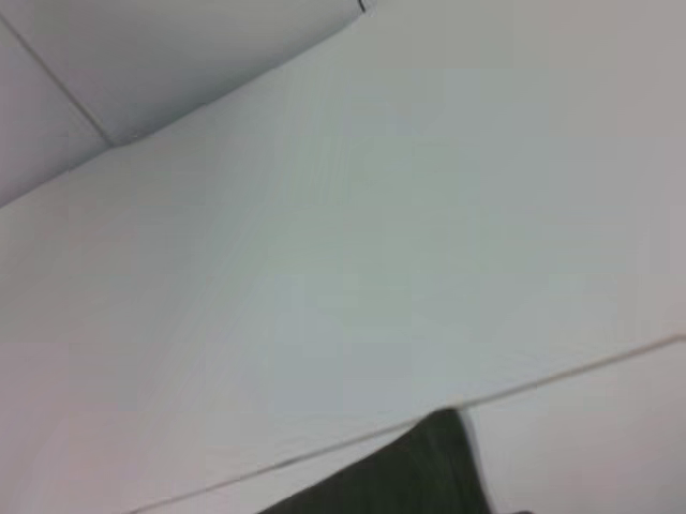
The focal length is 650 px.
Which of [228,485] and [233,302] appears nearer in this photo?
[228,485]

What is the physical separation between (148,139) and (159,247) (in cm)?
30.2

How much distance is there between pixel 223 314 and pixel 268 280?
1.73 inches

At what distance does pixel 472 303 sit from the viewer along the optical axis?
1.283 ft

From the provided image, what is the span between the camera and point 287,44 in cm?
84.0

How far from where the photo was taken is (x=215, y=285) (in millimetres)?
546

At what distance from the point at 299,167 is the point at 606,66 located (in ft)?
0.917

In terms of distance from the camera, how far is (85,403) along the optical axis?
0.514 meters

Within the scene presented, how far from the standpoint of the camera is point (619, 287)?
1.146 ft

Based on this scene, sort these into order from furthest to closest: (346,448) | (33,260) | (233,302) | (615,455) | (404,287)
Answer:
1. (33,260)
2. (233,302)
3. (404,287)
4. (346,448)
5. (615,455)

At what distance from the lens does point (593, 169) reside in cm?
42.3

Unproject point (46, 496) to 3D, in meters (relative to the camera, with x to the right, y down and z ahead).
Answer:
(-0.210, 0.164, 0.454)

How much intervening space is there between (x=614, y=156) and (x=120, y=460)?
0.385 m

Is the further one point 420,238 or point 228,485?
point 420,238

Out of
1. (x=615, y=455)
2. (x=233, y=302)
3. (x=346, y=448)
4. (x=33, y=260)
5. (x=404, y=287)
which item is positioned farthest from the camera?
(x=33, y=260)

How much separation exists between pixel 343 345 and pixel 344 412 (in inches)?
2.08

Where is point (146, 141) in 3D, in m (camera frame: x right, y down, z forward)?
(-0.277, -0.161, 0.891)

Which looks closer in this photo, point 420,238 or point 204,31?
point 420,238

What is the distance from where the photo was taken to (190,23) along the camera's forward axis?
823mm

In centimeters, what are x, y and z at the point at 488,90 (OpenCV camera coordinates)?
(11.8, -14.4, 55.4)

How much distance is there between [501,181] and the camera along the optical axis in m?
0.460

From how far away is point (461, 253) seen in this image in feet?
1.403

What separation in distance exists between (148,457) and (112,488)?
3.0 cm
